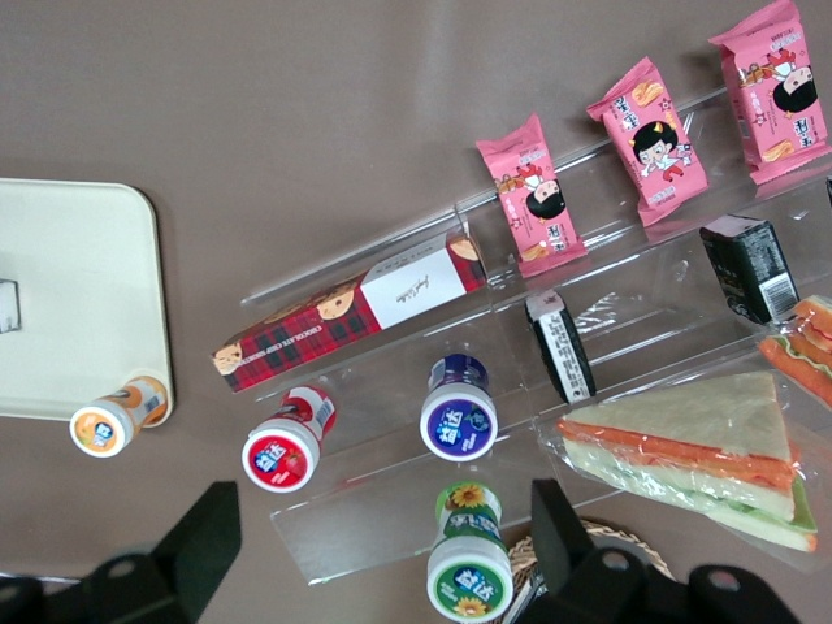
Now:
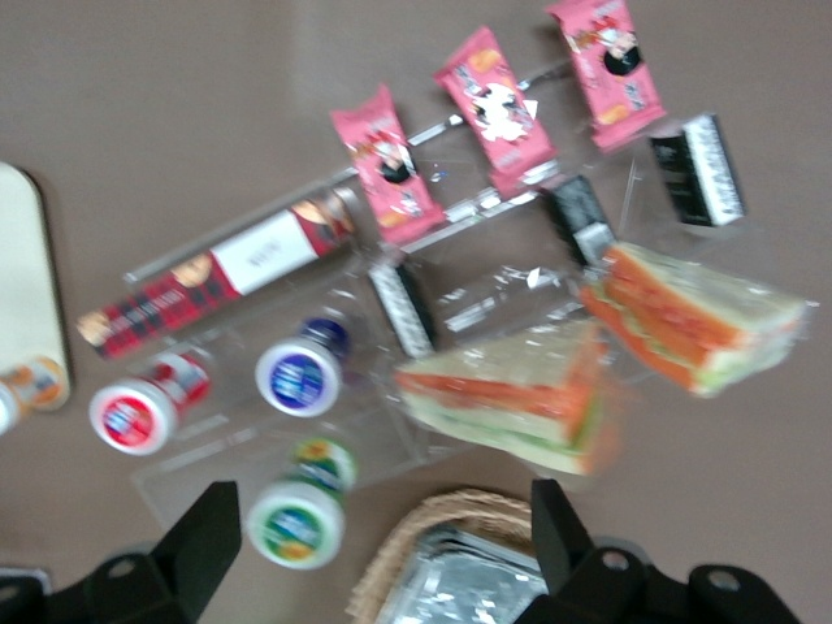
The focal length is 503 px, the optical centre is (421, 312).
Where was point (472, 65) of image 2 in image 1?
[632, 98]
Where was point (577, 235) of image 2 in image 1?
[762, 286]
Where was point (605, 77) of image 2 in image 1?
[773, 112]
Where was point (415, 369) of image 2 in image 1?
[586, 420]
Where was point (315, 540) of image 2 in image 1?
[493, 596]
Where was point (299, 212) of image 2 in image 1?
[453, 248]
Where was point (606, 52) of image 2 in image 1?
[777, 87]
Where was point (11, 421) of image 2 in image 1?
[126, 443]
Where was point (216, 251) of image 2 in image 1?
[361, 285]
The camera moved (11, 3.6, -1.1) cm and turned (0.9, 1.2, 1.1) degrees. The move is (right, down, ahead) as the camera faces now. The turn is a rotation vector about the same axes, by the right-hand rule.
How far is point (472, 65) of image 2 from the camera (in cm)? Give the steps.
Match in image 1: (632, 98)
Lens distortion: small
With the camera's turn undone = (632, 98) rotated by (-0.9, -1.2, -1.1) degrees = (614, 105)
Parallax in x = 614 − 472 = 142 px
Pixels from centre = 614 − 421 = 193 px
Depth = (focal length × move right − pixels from centre × move ahead) ÷ parallax = (503 × 11 − 193 × (-1.1)) ÷ 142 = (5533 − (-212.3)) ÷ 142 = 5745.3 ÷ 142 = 40.5 cm
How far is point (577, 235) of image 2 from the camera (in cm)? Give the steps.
Match in image 1: (762, 286)
Lens distortion: small
With the camera's turn undone = (762, 286) rotated by (-0.9, -1.2, -1.1) degrees = (746, 288)
Parallax in x = 746 − 577 = 169 px
Pixels from centre = 746 − 421 = 325 px
Depth = (focal length × move right − pixels from centre × move ahead) ÷ parallax = (503 × 11 − 325 × (-1.1)) ÷ 169 = (5533 − (-357.5)) ÷ 169 = 5890.5 ÷ 169 = 34.9 cm
